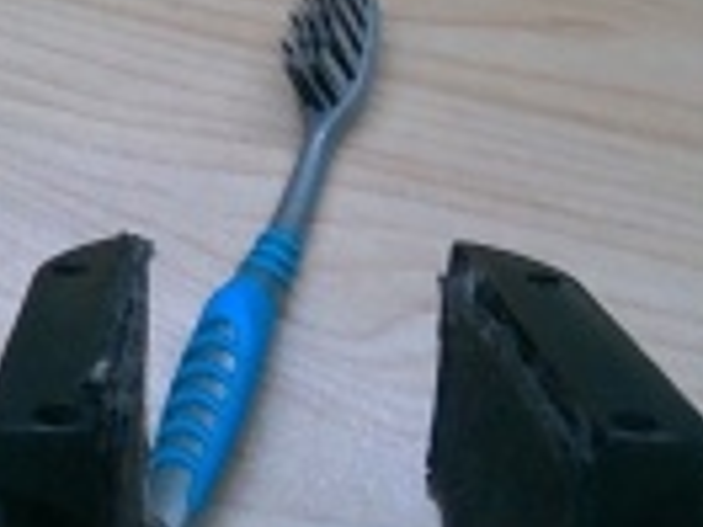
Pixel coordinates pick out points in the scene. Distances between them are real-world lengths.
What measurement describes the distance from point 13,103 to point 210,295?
5.7 centimetres

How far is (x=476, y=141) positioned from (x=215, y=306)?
0.206 ft

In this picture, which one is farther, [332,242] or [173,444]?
[332,242]

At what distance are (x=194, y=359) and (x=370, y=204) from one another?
4.7 cm

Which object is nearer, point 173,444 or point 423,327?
point 173,444

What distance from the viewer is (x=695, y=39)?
9.03 inches

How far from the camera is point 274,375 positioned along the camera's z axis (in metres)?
0.19

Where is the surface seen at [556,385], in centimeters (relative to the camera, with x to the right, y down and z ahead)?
(1.4, 0.9, 8.3)

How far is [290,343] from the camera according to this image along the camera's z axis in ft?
0.62

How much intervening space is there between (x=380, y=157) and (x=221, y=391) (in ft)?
0.20

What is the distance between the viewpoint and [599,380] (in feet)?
0.27

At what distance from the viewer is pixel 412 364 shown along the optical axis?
0.19 m

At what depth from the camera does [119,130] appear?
8.30 inches

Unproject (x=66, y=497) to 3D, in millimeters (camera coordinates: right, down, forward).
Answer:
(-19, 16, 74)

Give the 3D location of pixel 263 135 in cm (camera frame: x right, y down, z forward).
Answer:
(-1.7, -2.3, 21.2)

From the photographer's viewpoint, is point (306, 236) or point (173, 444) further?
point (306, 236)

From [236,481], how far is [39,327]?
0.10 meters

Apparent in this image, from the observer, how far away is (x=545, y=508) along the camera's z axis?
0.08 metres

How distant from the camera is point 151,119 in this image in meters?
0.21

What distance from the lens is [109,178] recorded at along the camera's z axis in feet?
0.67
